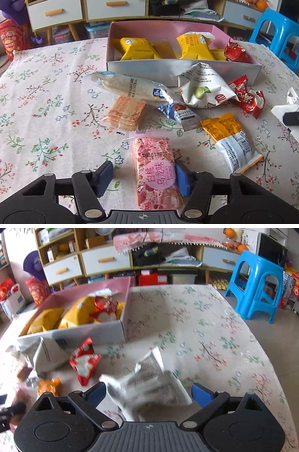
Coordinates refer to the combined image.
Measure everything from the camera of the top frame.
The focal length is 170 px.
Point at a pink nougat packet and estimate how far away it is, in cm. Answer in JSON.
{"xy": [157, 175], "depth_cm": 12.9}
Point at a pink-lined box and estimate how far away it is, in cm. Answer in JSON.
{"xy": [166, 66], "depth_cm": 21.6}
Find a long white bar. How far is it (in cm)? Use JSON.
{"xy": [130, 87], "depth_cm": 18.9}
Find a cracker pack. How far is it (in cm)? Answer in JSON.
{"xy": [126, 114], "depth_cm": 18.5}
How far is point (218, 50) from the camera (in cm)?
29.0
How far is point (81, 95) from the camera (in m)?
0.236
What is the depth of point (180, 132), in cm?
19.5
